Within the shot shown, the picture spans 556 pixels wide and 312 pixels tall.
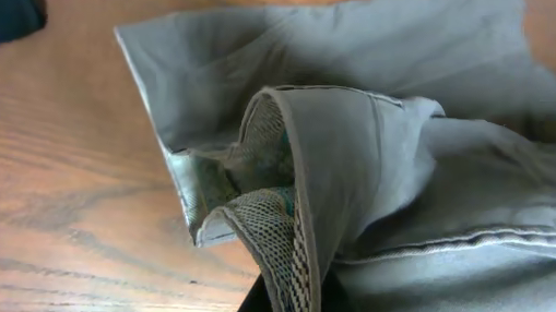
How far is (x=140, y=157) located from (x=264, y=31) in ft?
0.563

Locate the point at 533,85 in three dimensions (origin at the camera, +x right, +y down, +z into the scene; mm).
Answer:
(354, -97, 467)

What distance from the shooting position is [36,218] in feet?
0.927

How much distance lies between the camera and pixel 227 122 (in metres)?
0.332

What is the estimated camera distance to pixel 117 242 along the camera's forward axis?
0.296m

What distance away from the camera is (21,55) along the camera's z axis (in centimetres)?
29.4

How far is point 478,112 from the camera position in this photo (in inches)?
16.94

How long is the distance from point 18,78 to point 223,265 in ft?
0.747

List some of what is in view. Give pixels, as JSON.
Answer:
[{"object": "mesh-lined waistband", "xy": [294, 223]}]

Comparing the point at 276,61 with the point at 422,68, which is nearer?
the point at 276,61

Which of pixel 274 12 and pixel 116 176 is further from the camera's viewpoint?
pixel 274 12

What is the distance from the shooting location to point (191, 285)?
30.8 cm

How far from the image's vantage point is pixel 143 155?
311mm

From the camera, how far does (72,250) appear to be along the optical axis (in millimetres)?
287

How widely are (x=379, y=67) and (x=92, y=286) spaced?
1.144 feet

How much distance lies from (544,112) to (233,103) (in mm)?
430

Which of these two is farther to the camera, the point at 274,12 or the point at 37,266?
the point at 274,12

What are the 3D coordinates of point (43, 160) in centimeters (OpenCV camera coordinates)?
(-18.6, 0.4, 28.9)
